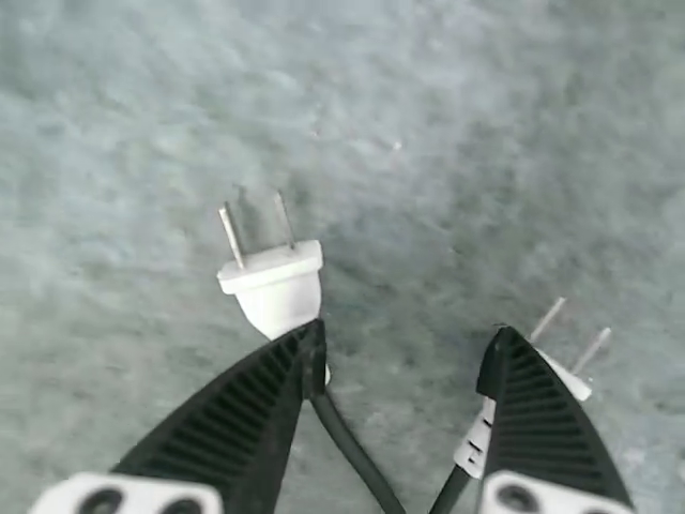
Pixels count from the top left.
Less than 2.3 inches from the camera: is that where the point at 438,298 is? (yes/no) no
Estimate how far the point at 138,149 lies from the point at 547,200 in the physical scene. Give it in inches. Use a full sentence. The real-world distance between the point at 547,200 and the point at 138,149 is approximately 4.4 inches.
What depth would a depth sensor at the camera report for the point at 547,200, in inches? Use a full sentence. The z-distance from the camera to the point at 547,200 is 5.4 inches.
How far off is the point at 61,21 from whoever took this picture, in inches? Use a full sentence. The range from the camera to the point at 61,21 is 4.5 inches.
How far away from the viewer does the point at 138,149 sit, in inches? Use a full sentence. In camera coordinates, the point at 138,149 has a depth of 4.9 inches.
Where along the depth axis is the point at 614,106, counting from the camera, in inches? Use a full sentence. The point at 614,106 is at a depth of 5.1 inches.
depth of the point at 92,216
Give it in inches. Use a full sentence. Measured from the camera, the point at 92,216 is 5.0 inches away.
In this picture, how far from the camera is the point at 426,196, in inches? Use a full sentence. The distance between the lens and the point at 426,196 is 5.3 inches.
